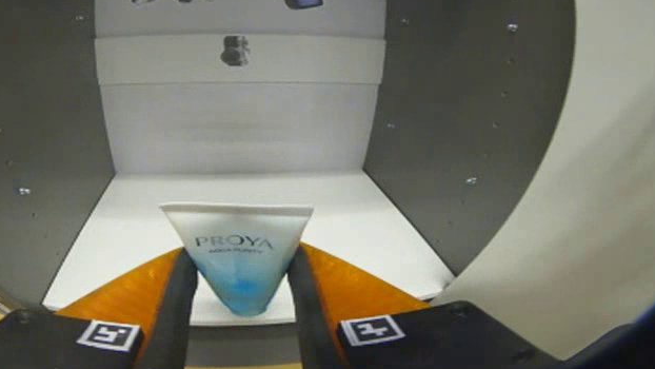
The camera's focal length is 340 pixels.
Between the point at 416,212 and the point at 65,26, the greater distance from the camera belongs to the point at 416,212.
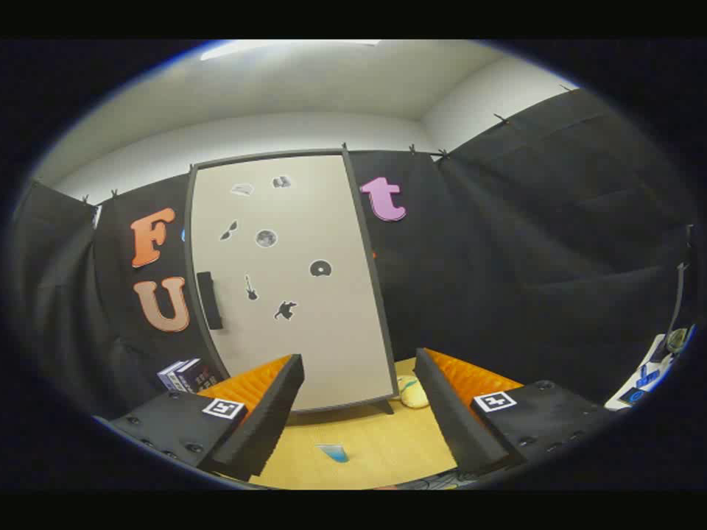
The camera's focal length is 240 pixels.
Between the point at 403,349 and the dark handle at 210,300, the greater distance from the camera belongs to the point at 403,349.
